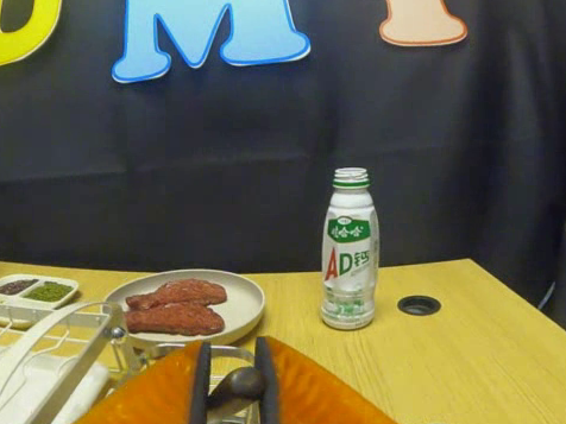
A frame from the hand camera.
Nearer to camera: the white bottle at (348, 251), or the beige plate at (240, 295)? white bottle
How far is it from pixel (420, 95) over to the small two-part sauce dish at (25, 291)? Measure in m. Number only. 0.716
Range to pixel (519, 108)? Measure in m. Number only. 0.577
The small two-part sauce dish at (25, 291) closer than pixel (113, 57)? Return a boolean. true
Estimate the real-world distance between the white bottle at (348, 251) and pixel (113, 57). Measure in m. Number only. 0.522
